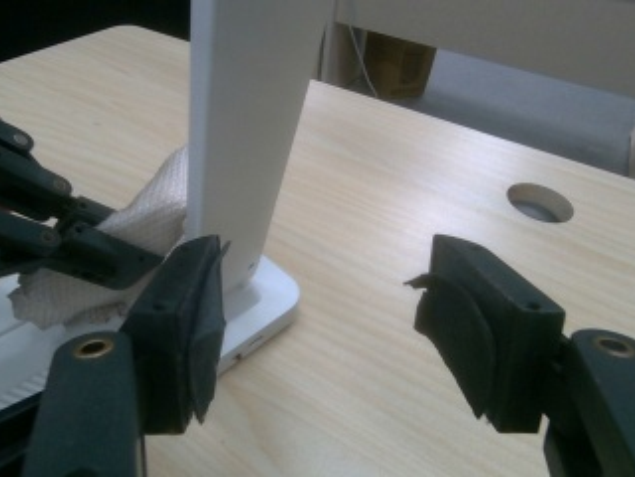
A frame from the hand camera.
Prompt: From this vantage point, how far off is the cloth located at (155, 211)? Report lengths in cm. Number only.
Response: 16.7

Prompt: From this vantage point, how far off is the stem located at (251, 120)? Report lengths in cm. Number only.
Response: 12.8

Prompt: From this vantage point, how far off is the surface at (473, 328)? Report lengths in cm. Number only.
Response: 8.2

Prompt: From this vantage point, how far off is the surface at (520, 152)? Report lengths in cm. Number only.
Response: 40.7

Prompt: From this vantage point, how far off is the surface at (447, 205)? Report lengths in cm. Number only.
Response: 33.8

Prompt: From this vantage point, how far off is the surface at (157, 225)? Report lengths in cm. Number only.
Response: 16.9

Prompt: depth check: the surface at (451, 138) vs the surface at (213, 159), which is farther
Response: surface at (451, 138)

